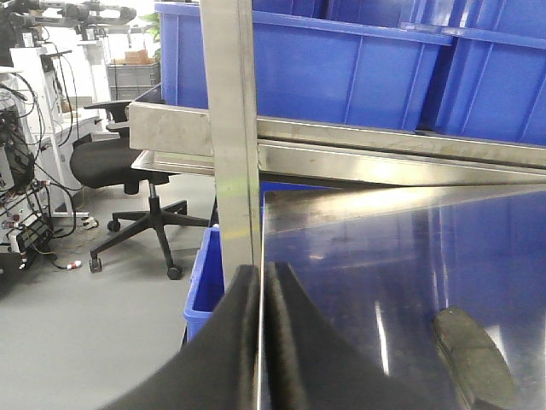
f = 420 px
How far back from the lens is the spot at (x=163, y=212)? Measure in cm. 189 cm
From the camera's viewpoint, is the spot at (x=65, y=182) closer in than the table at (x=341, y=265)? no
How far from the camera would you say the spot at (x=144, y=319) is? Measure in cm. 152 cm
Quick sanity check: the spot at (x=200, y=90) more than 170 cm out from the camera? no
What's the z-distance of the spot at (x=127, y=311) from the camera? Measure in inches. 61 in
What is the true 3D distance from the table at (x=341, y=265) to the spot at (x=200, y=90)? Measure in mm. 392 mm
